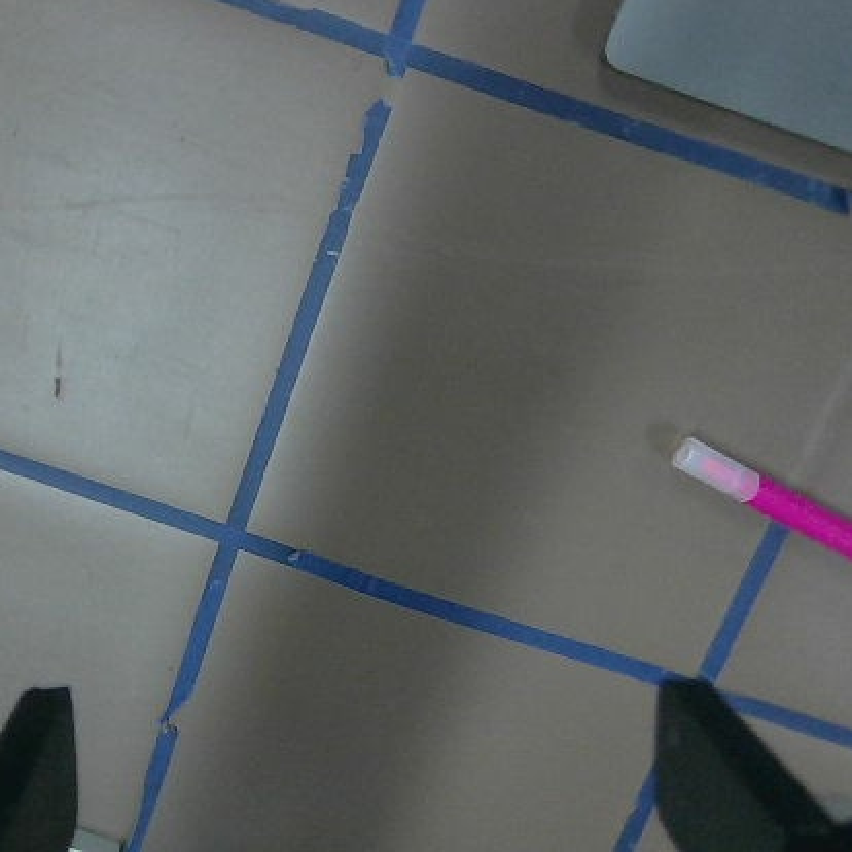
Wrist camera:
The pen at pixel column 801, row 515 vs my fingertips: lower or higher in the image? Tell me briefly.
The pen at pixel column 801, row 515 is higher in the image.
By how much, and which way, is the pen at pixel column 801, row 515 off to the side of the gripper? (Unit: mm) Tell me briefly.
That's 224 millimetres right.
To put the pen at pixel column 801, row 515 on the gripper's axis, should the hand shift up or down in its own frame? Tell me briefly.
The gripper should go down.
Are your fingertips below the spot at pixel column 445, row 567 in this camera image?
Yes.
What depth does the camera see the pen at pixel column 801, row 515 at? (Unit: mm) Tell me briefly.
436 millimetres.
